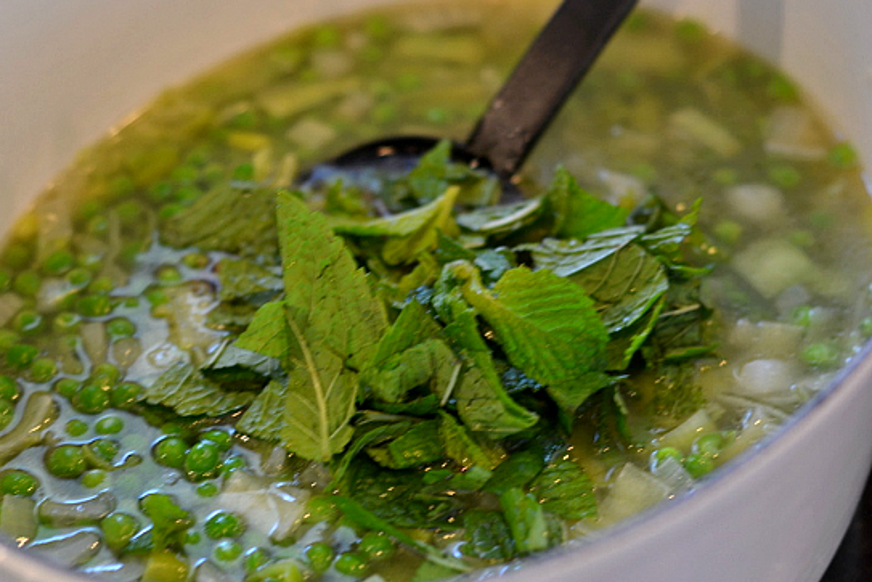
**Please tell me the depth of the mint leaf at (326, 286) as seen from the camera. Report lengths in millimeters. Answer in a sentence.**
The mint leaf at (326, 286) is at a depth of 351 mm.

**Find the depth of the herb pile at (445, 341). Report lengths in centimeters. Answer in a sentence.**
Measured from the camera, the herb pile at (445, 341) is 34.7 cm away.

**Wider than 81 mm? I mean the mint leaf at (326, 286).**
No.

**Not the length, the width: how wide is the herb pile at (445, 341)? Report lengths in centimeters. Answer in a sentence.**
The herb pile at (445, 341) has a width of 13.6 cm.

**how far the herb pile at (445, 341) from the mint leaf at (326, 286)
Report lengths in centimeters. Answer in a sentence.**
The segment joining the herb pile at (445, 341) and the mint leaf at (326, 286) has a length of 3.2 cm.

